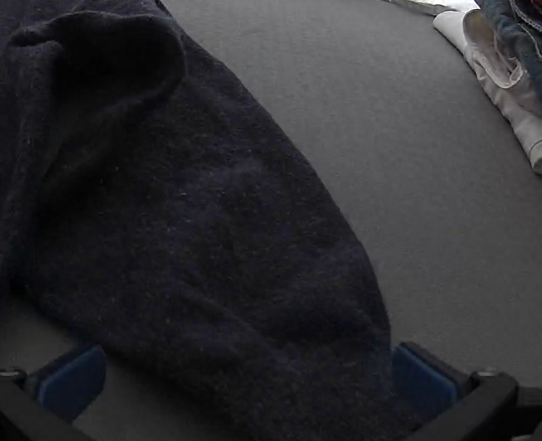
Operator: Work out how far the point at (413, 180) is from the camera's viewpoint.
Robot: Looks like 0.275 metres.
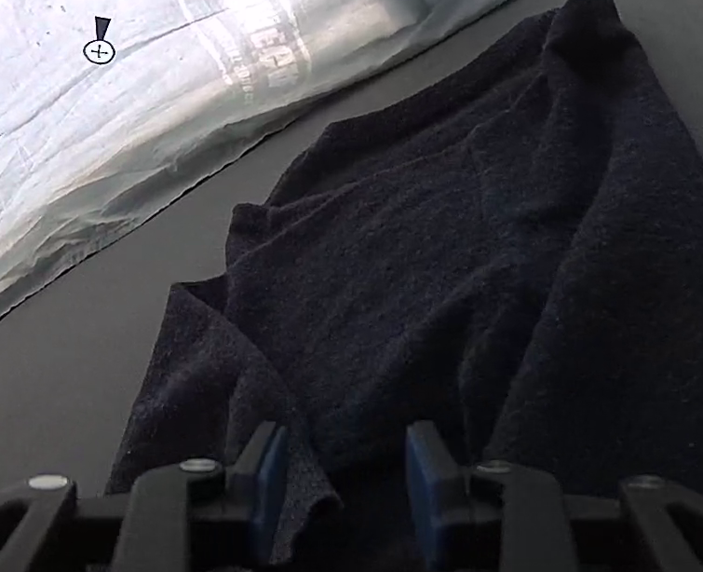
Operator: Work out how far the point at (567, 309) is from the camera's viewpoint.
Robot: Looks like 0.204 metres.
